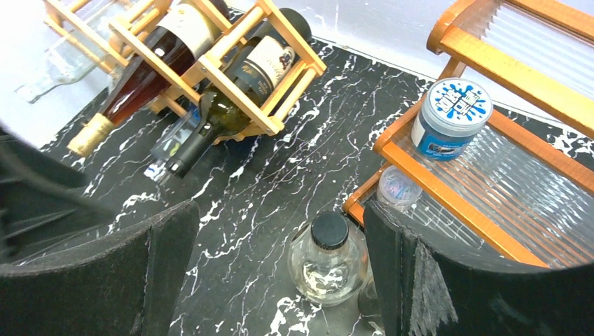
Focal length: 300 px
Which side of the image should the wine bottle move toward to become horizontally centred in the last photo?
Right.
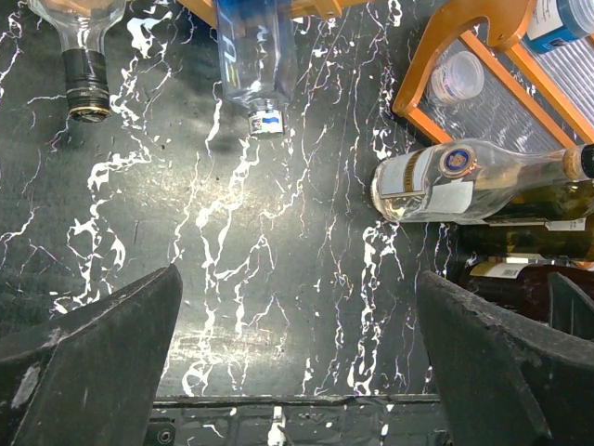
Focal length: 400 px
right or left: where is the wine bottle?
Right.
